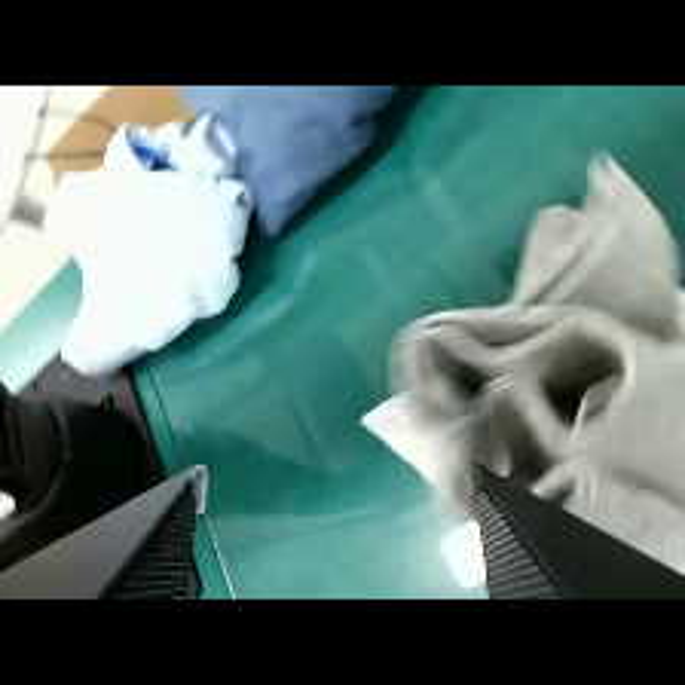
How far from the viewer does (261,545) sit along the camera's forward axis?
17.15 inches

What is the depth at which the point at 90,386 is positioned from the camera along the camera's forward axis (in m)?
0.565

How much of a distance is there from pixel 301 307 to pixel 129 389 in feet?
0.538

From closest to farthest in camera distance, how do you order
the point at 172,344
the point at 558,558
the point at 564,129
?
the point at 558,558 → the point at 564,129 → the point at 172,344

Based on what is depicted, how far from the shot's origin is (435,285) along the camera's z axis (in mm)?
393

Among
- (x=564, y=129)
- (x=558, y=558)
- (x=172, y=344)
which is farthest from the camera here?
(x=172, y=344)

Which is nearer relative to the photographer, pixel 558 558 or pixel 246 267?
pixel 558 558

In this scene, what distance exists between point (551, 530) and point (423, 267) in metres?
0.285

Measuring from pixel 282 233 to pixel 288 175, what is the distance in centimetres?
4.9

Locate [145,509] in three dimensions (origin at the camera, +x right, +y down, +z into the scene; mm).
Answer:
(-30, 26, 140)

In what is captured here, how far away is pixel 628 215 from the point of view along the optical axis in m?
0.316

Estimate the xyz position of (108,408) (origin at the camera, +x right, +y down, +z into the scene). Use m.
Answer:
(-0.145, 0.022, 0.540)

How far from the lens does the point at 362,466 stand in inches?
15.76

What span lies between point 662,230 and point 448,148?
13.9 cm

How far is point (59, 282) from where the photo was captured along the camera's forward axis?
62.8 cm

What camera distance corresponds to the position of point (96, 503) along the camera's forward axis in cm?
46.8

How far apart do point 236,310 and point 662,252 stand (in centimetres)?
26.9

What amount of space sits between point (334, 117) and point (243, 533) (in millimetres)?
262

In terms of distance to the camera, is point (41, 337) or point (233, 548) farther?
point (41, 337)

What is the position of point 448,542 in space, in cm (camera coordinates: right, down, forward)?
(7.7, 8.3, 35.9)

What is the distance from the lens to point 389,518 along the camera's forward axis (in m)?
0.383

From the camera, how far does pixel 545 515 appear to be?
13.9 cm

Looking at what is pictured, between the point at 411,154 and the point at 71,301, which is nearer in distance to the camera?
the point at 411,154
